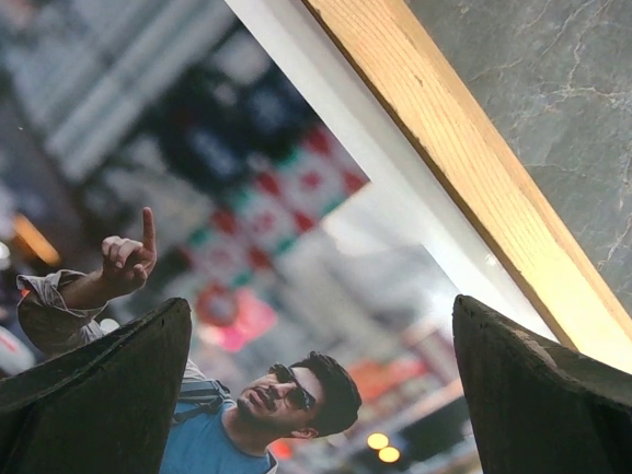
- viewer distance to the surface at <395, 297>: 17 centimetres
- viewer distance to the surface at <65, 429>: 8 centimetres
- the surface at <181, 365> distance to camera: 14 centimetres
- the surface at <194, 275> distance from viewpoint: 17 centimetres
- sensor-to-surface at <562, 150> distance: 15 centimetres
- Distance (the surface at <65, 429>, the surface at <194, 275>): 9 centimetres
